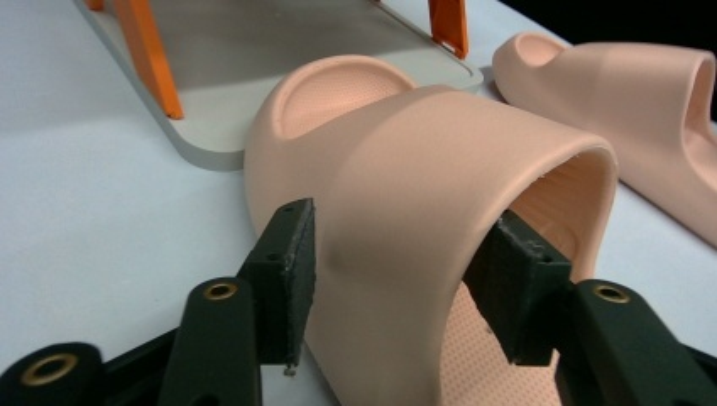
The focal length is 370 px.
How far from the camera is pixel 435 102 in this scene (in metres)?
0.102

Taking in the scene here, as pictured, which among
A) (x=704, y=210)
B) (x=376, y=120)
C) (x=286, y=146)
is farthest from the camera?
(x=704, y=210)

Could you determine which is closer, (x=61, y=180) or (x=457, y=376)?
(x=457, y=376)

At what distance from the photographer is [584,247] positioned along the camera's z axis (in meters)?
0.130

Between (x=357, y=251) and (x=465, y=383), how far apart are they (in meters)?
0.061

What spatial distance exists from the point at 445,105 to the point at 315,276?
57 mm

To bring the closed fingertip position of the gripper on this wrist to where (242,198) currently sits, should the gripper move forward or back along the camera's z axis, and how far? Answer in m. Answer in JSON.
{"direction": "forward", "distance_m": 0.052}

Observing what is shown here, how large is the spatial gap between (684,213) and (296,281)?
0.282 m

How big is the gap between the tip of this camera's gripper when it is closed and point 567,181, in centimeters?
6.2

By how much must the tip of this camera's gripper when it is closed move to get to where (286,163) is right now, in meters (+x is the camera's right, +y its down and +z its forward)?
(-0.033, -0.021, 0.008)

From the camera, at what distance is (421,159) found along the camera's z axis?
0.087 meters

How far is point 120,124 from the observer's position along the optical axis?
0.176 m

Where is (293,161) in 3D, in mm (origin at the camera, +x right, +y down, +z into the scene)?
(-21, -13, 119)

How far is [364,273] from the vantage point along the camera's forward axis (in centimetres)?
8.5

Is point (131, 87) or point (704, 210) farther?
point (704, 210)

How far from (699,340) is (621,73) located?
16.4 cm

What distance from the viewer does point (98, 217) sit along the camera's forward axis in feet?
0.463

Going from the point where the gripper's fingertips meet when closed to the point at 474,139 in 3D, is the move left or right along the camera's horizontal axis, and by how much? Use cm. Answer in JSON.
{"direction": "right", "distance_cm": 2.2}

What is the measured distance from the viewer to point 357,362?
89mm

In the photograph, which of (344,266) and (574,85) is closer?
(344,266)

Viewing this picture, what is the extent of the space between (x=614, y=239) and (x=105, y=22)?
323 millimetres

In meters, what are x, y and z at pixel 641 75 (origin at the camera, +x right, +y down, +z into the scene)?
(0.181, -0.082, 0.233)

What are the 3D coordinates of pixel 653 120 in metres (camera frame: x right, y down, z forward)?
(0.189, -0.053, 0.234)

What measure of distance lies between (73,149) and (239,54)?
10.9cm

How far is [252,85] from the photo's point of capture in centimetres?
21.0

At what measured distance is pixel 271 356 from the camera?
0.070 metres

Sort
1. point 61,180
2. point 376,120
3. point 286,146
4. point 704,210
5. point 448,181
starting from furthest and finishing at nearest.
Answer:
point 704,210, point 61,180, point 286,146, point 376,120, point 448,181
